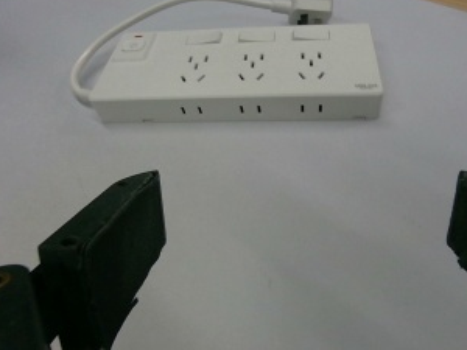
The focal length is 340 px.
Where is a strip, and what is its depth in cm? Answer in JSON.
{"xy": [243, 73], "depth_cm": 25.0}
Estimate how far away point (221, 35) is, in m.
0.279
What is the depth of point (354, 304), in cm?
17.2
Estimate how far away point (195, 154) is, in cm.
23.9
